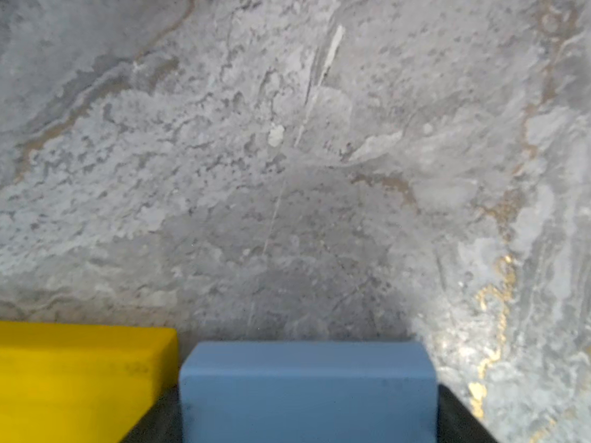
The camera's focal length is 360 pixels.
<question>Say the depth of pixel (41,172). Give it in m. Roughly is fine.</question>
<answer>0.10</answer>
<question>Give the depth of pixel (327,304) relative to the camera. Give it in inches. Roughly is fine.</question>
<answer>4</answer>
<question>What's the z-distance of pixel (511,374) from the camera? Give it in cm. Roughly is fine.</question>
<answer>10</answer>
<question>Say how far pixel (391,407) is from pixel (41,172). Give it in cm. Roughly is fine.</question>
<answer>11</answer>
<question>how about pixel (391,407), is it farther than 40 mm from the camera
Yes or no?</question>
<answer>yes</answer>
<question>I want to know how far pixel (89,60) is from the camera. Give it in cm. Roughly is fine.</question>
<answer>9</answer>
